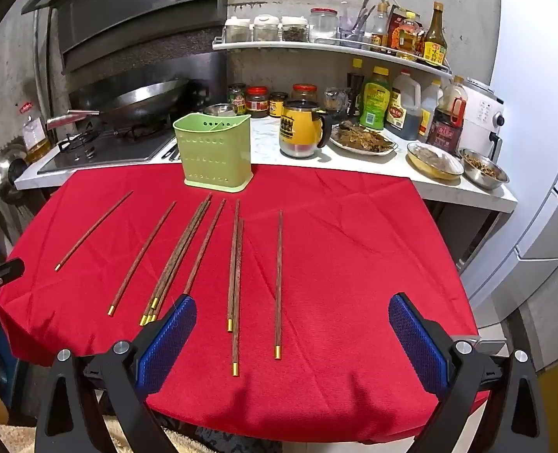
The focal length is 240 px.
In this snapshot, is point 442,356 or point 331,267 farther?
point 331,267

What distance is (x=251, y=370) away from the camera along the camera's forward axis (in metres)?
0.225

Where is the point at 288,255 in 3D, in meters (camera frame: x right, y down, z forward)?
(0.014, 0.041, 0.345)

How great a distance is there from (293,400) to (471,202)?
27.36 inches

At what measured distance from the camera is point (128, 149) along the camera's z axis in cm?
62.1

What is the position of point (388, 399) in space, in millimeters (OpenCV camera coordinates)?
(117, 191, 192)

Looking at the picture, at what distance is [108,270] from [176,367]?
0.202 metres

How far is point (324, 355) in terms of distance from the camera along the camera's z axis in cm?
23.8

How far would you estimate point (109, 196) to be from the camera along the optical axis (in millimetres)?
452

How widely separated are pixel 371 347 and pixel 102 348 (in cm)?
34.2

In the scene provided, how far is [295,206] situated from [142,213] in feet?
0.963

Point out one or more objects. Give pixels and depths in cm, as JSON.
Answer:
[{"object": "bottles", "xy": [402, 105], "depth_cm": 67.7}]

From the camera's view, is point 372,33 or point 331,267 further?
point 372,33

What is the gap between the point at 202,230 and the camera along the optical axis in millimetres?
379

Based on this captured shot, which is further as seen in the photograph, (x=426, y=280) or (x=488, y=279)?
(x=488, y=279)

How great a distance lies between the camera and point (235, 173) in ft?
1.429

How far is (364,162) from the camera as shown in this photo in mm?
570

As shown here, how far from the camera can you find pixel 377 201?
443mm
